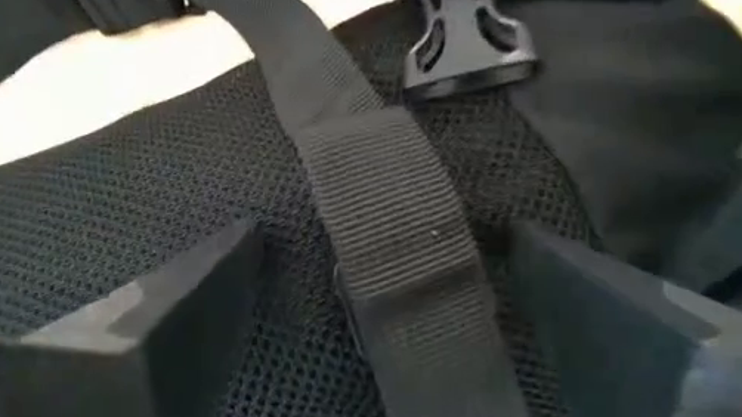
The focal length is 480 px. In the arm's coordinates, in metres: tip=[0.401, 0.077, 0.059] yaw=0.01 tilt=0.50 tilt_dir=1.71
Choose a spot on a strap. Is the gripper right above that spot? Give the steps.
Strap: pixel (376, 178)
Going straight down, the gripper lands at: (392, 246)
Error right in the picture ≈ -0.004 m
Error up in the picture ≈ 0.014 m
Picture right, in the arm's axes = (cos(yaw), sin(yaw)) = (cos(0.01), sin(0.01)) = (1.000, 0.010)
Picture up, in the arm's axes = (-sin(yaw), cos(yaw)) = (-0.010, 1.000)
Move = error right · picture right + error up · picture up = -0.004 · (1.000, 0.010) + 0.014 · (-0.010, 1.000) = (-0.004, 0.014) m
Target = tip + move = (0.401, 0.077) + (-0.004, 0.014) = (0.397, 0.091) m
Length of the move = √((-0.004)² + 0.014²) = 0.015 m
Lined up (within 0.02 m)? 0.015 < 0.02, so yes
